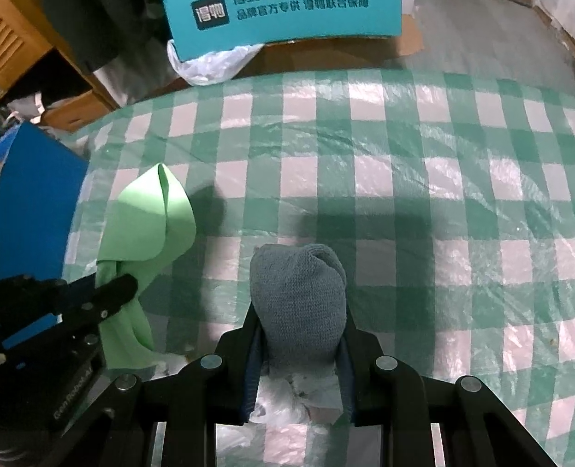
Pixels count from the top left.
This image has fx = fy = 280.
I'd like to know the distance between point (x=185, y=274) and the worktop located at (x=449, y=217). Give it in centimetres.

21.6 centimetres

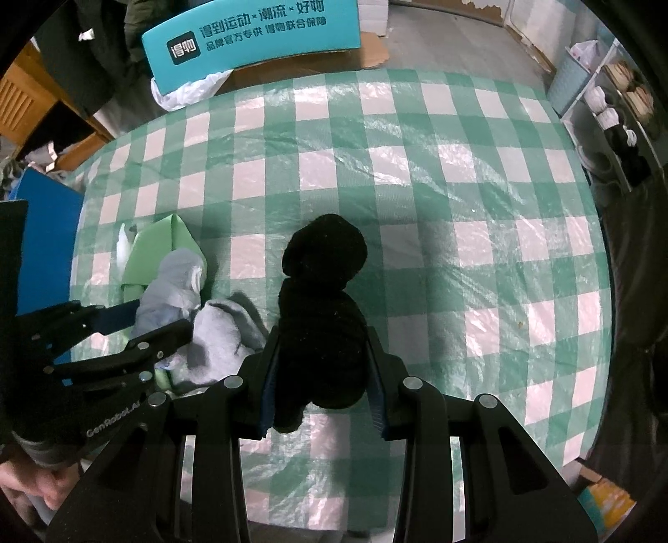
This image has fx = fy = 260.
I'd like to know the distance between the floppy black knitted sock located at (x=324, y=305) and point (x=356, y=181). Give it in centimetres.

12.8 centimetres

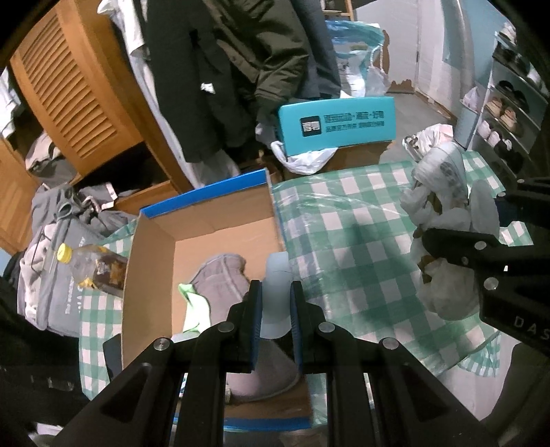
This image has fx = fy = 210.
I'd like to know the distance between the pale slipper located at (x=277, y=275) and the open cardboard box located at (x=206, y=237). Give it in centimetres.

29.1 centimetres

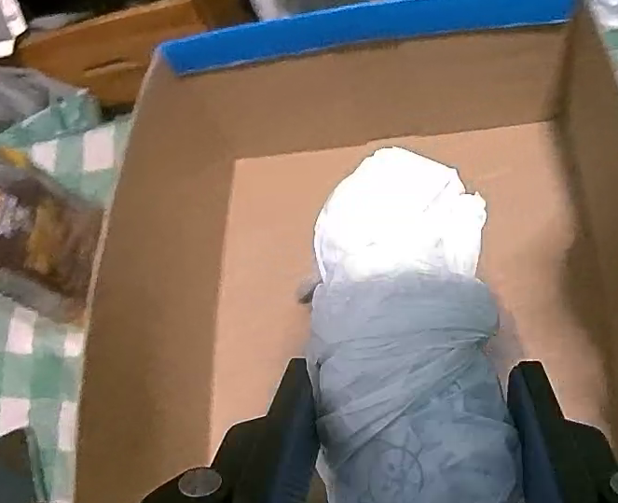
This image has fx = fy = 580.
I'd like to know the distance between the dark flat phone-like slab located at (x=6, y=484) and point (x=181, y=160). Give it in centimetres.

24.7 centimetres

